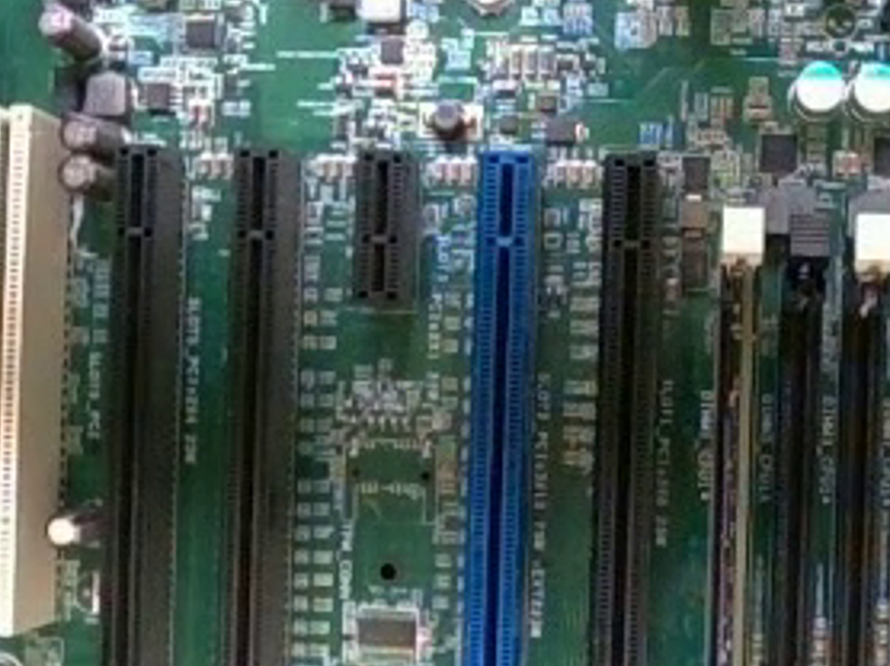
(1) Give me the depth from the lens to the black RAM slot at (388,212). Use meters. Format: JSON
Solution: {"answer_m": 0.206}
